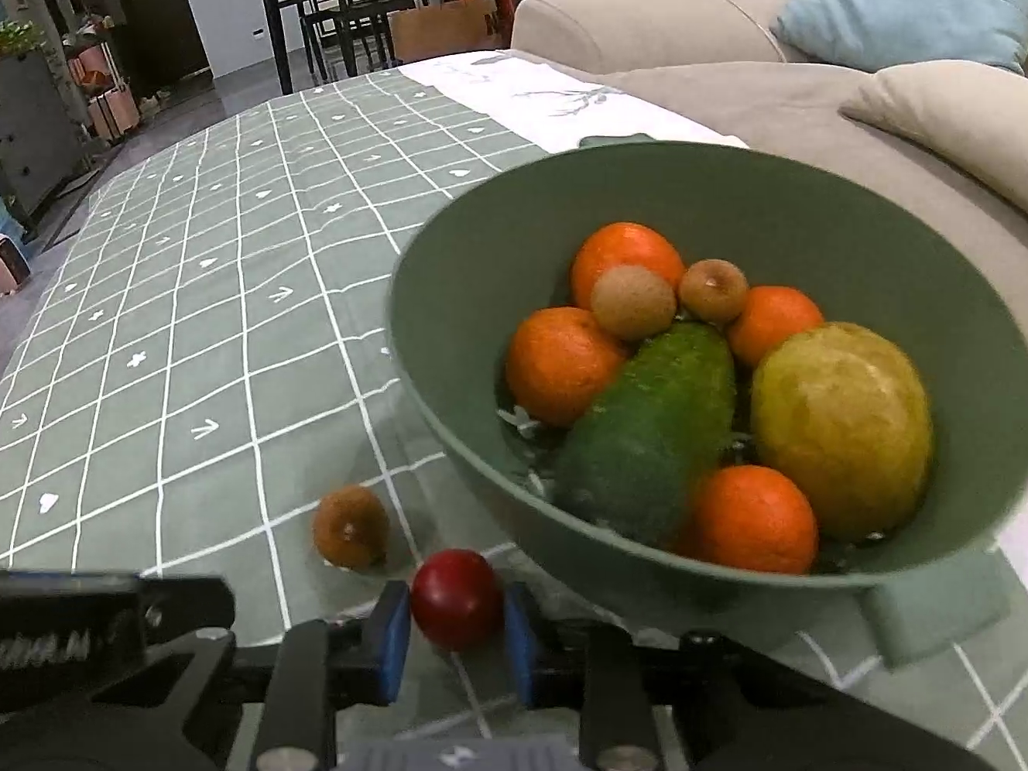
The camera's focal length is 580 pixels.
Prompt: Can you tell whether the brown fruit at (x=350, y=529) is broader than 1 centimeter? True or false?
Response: True

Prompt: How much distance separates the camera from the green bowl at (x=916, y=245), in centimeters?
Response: It's roughly 15.1 centimeters from the lens.

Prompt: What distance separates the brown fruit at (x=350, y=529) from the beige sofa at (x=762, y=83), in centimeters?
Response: roughly 65.7 centimeters

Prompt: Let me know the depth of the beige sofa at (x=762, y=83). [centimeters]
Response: About 48.7 centimeters from the camera.

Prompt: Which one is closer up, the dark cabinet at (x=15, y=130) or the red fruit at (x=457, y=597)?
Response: The red fruit sits closer.

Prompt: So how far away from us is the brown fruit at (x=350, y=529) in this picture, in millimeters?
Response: I'd say 180 millimeters.

